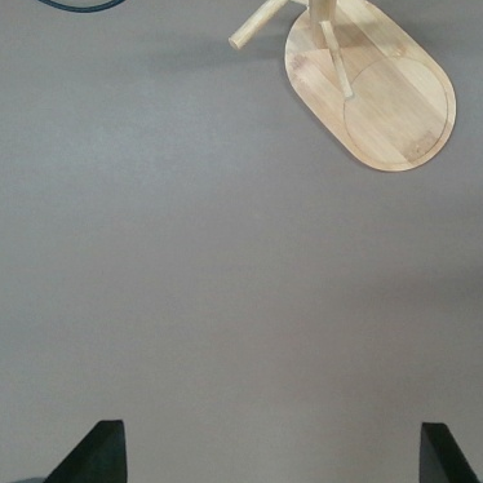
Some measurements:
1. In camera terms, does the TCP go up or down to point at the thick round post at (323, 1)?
Up.
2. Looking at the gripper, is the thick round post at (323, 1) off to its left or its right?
Right.
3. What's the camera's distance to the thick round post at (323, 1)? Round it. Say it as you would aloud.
Forty centimetres.
